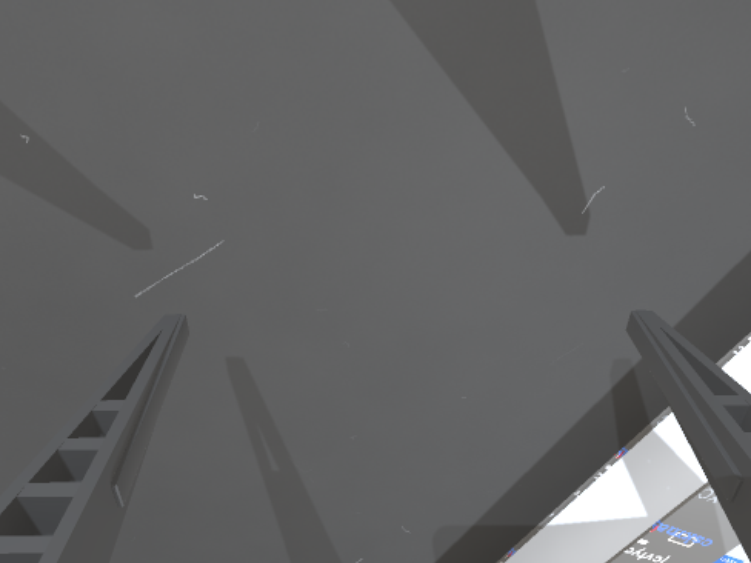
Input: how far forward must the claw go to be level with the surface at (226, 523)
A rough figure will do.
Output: For the fingertips to be even with the surface at (226, 523), the arm must advance 2 cm.
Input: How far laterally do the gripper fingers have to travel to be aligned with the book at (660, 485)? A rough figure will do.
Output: Laterally, the book at (660, 485) lies away from the gripper tips by 8 cm to the right.
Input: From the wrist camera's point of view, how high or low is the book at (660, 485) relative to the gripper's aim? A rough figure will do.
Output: In the wrist view, the vertical jog that puts the tool tip in line with the book at (660, 485) is 6 cm down.
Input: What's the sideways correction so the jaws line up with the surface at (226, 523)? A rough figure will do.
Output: The left/right gap between the gripper fingers and the surface at (226, 523) measures 6 cm to the left.
